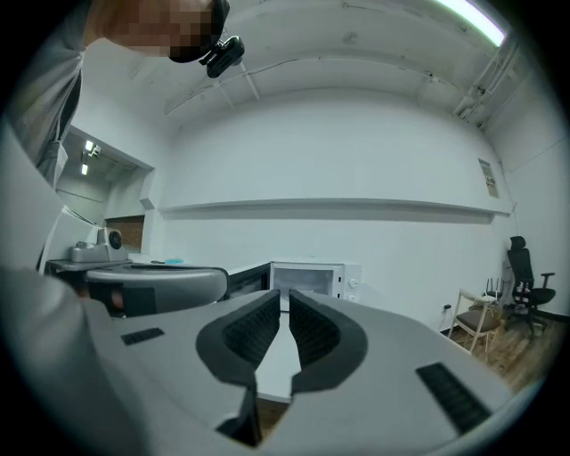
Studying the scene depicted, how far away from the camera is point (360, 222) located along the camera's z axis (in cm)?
108.5

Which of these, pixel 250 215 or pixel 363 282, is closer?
pixel 363 282

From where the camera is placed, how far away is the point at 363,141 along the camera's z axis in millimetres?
1025

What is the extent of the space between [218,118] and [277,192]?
1.555 meters

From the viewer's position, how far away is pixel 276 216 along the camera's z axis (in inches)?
49.64

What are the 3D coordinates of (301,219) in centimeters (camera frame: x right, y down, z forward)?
(14.2, -7.0, 120.6)

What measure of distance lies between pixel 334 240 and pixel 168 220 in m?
2.213

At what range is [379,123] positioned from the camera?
1.007 meters

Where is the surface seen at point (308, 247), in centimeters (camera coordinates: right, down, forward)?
(20.0, 17.4, 115.8)

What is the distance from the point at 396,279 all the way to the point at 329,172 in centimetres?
110.5

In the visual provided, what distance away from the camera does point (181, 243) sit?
1.509m

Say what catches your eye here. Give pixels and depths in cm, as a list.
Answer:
- microwave (306,278): 61.7 cm

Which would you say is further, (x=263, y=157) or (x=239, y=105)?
(x=239, y=105)

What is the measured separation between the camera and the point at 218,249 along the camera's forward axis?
4.457 feet

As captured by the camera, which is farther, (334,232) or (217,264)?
(217,264)

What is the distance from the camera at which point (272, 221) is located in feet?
4.142

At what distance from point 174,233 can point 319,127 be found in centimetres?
221.7

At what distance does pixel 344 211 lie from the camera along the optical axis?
1.130m
